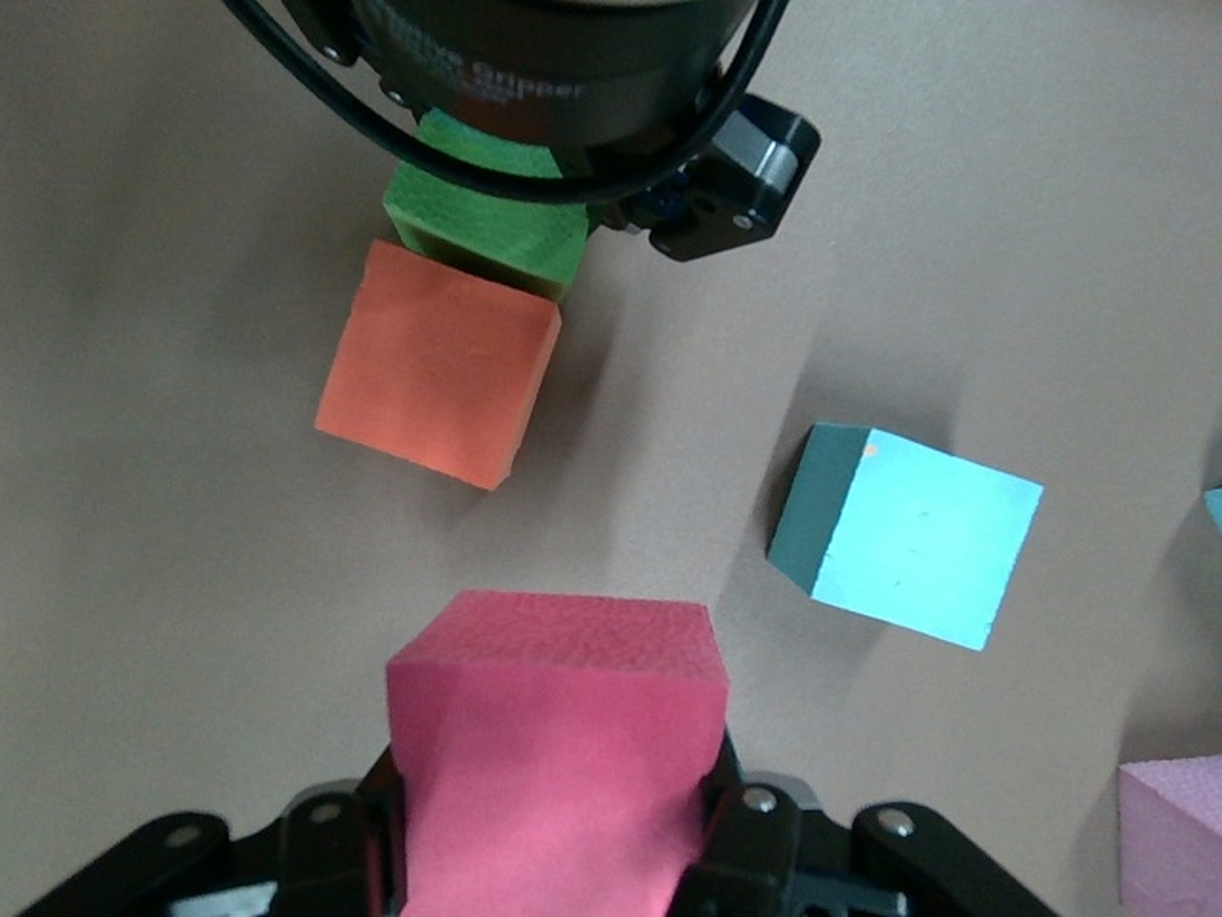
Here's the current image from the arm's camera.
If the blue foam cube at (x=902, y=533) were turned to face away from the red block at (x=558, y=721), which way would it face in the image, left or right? Right
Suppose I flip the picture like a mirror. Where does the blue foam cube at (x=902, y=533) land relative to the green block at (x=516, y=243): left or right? Left
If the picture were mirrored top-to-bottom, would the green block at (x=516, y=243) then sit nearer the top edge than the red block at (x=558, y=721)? No
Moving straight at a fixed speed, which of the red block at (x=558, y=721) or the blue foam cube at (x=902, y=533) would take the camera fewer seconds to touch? The red block
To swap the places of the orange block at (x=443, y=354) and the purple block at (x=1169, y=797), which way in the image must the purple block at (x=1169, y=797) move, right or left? Left
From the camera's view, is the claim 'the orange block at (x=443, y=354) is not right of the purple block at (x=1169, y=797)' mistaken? No
